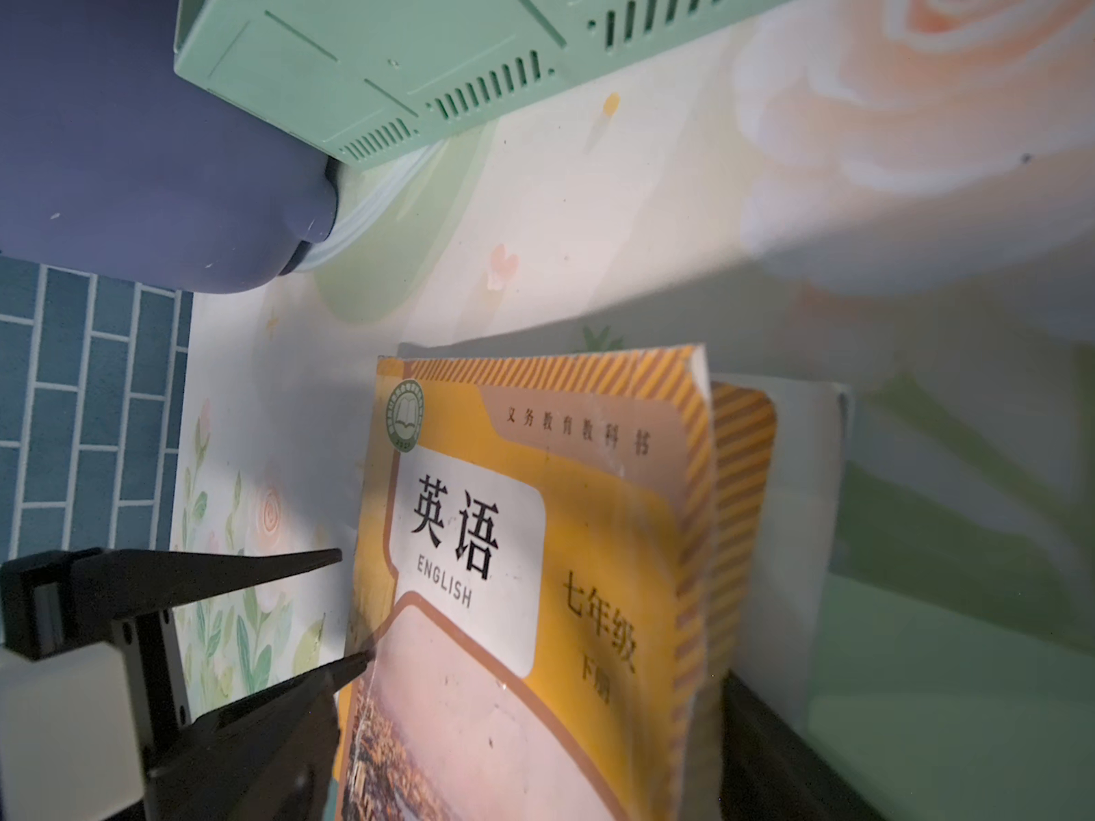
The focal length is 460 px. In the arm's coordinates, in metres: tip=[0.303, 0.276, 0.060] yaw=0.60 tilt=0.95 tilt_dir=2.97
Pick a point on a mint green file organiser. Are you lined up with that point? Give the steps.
Mint green file organiser: pixel (374, 78)
Spot straight below the gripper: (555, 663)
Offset right in the image ≈ -0.072 m
Offset up in the image ≈ 0.179 m
Image right, in the arm's axes = (cos(yaw), sin(yaw)) = (cos(0.60), sin(0.60)) = (0.825, 0.565)
Image up, in the arm's axes = (-sin(yaw), cos(yaw)) = (-0.565, 0.825)
Move = offset right × image right + offset up × image up = -0.072 × (0.825, 0.565) + 0.179 × (-0.565, 0.825) = (-0.161, 0.107) m
New position = tip + move = (0.303, 0.276) + (-0.161, 0.107) = (0.142, 0.383) m
Distance to move = √((-0.161)² + 0.107²) = 0.193 m
Lined up (within 0.02 m)? 0.193 ≥ 0.02, so no
